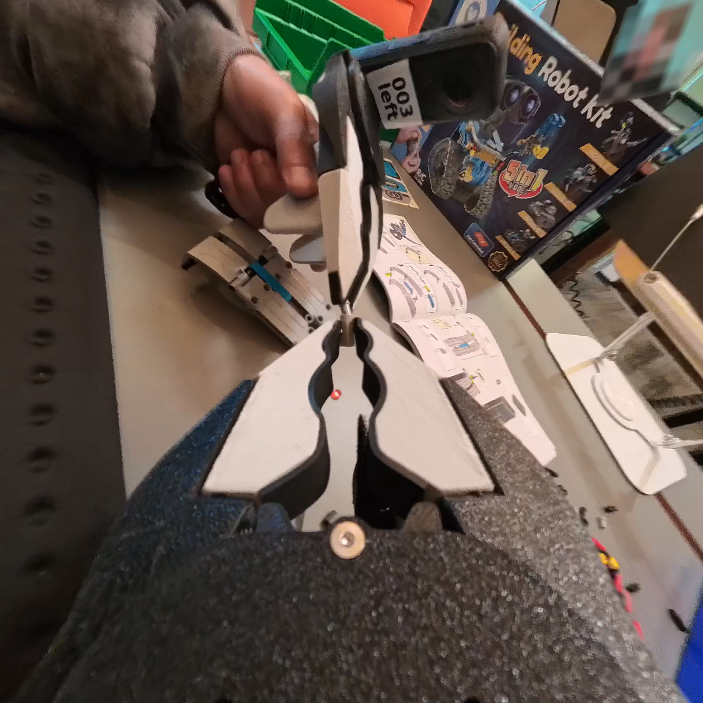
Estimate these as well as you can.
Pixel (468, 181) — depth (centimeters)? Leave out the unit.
45.6
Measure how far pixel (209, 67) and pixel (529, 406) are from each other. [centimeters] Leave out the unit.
41.2
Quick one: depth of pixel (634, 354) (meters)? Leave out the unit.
2.473
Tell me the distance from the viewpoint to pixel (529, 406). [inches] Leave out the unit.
13.3
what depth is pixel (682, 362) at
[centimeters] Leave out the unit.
276.5
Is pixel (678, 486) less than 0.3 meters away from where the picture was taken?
No.
